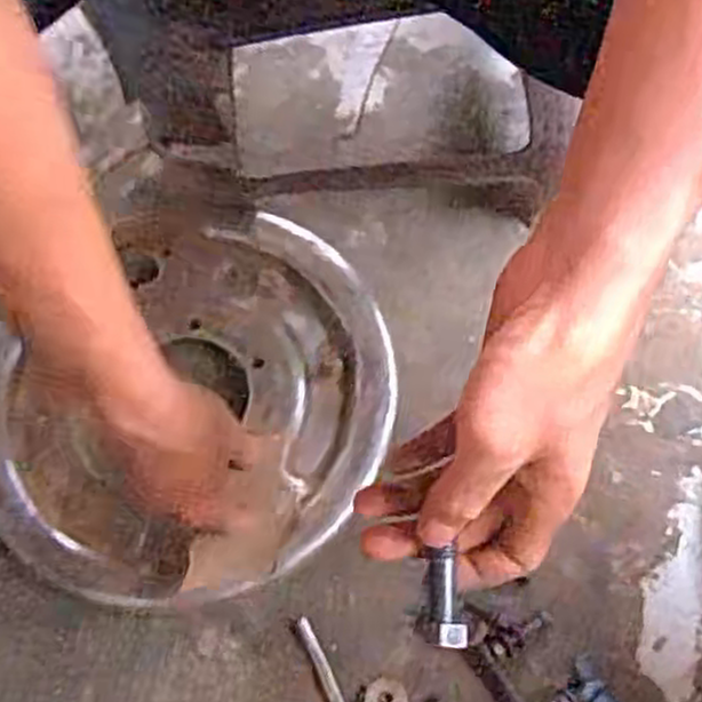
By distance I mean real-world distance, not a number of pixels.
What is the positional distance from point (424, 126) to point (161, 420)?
397 mm

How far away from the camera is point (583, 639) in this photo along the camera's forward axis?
58.6 cm

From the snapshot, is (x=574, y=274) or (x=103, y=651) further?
(x=103, y=651)

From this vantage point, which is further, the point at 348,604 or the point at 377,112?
the point at 377,112

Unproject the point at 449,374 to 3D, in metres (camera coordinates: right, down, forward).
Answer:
(0.079, 0.019, 0.702)

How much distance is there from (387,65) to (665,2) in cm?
51.2

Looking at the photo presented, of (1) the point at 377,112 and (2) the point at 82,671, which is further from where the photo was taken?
(1) the point at 377,112

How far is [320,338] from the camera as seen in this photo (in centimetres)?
66.6

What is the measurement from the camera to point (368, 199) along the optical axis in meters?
0.723

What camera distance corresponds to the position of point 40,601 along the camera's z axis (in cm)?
63.6

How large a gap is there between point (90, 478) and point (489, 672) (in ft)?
1.043

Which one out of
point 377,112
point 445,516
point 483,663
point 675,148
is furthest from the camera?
point 377,112

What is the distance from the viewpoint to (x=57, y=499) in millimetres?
654

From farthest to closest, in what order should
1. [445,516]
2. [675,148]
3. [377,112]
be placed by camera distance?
[377,112], [445,516], [675,148]

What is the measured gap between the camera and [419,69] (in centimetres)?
77.0

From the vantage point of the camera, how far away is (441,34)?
30.60 inches

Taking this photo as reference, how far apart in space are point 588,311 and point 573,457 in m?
0.055

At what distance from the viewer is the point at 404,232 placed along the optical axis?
71.8cm

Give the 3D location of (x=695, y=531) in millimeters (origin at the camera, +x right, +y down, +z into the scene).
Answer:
(246, 128, 600)

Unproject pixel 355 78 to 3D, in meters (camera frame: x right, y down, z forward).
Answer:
(0.007, -0.221, 0.768)

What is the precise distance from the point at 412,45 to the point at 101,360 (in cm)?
48.2

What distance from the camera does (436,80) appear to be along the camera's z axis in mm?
760

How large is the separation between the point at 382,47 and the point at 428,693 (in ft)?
1.711
